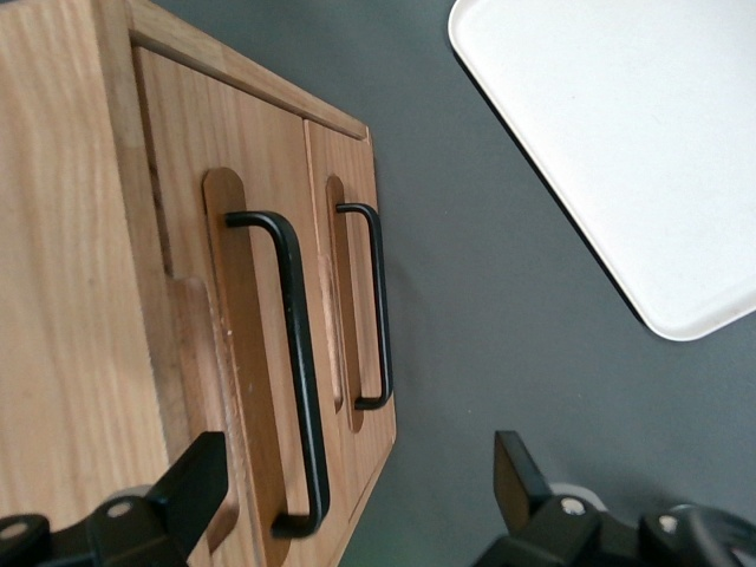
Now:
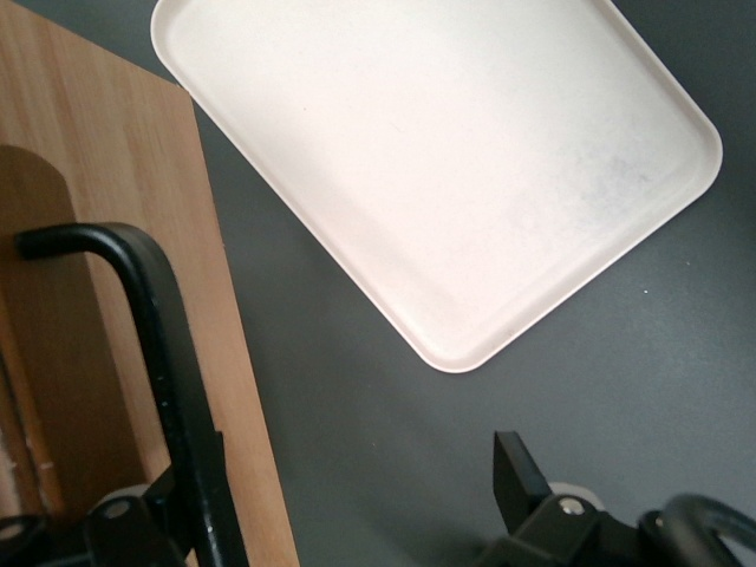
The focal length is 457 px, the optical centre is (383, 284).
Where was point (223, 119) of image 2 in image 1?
[497, 100]
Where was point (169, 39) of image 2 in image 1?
[460, 27]
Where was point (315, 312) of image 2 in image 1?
[550, 275]
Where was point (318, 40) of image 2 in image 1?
[598, 37]
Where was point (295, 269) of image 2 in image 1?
[538, 236]
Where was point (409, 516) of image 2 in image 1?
[602, 463]
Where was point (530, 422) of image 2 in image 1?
[738, 394]
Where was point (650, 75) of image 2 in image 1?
out of view
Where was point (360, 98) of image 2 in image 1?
[629, 91]
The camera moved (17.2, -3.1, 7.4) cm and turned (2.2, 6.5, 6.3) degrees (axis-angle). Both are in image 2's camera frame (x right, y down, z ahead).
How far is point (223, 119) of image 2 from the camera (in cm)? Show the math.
Same point in image 1: (497, 100)
Lens distortion: small
With the camera's turn undone = (497, 100) rotated by (-2.2, -6.5, -6.3) degrees = (423, 115)
Parallax in x = 423 - 223 = 200 px
Pixels from centre = 423 - 383 = 40 px
Depth = (focal length * move right - pixels from centre * move ahead) / parallax = (457 * 17.2 - 40 * 7.4) / 200 = (7860.4 - 296) / 200 = 7564.4 / 200 = 37.8 cm
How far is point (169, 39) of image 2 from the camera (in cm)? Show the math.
Same point in image 1: (460, 27)
Lens distortion: small
With the camera's turn undone = (460, 27) rotated by (-2.2, -6.5, -6.3) degrees = (380, 48)
Parallax in x = 380 - 169 = 211 px
Pixels from centre = 380 - 383 = -3 px
Depth = (focal length * move right - pixels from centre * move ahead) / parallax = (457 * 17.2 - (-3) * 7.4) / 211 = (7860.4 - (-22.2)) / 211 = 7882.6 / 211 = 37.4 cm
